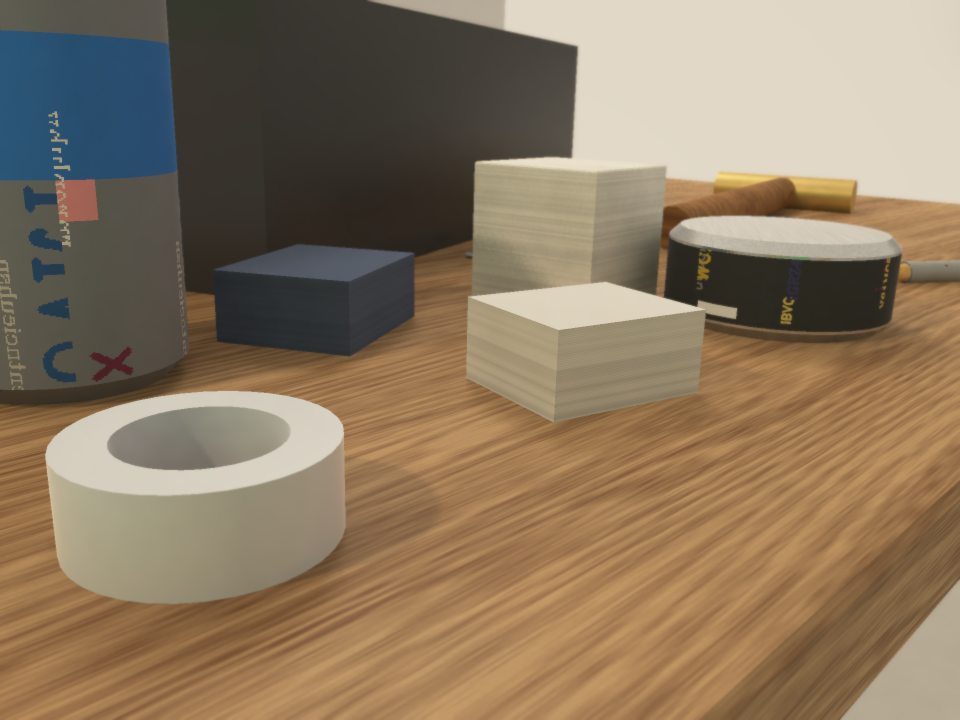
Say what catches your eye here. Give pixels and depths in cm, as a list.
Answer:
- hammer (762, 198): 62.9 cm
- can (784, 277): 30.4 cm

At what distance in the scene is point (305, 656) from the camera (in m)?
0.130

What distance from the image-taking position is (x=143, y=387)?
0.809ft

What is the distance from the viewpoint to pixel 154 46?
0.227 metres

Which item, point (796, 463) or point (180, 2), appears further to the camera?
point (180, 2)

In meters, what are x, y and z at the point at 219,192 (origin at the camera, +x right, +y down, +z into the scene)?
(-0.102, -0.066, 0.349)

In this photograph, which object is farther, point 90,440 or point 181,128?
point 181,128

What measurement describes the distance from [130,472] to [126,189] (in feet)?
0.344

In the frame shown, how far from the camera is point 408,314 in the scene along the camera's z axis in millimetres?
330

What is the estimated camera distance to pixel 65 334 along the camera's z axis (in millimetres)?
222

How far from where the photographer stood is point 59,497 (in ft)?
0.476

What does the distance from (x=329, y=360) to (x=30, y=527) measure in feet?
0.397

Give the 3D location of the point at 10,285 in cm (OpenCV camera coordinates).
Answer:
(-11.4, -1.8, 21.6)

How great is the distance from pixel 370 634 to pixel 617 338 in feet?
0.395

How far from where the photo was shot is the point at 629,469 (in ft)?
0.657

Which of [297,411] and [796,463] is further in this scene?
[796,463]

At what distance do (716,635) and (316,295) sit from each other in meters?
0.178

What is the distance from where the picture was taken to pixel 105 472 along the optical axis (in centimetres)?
14.5
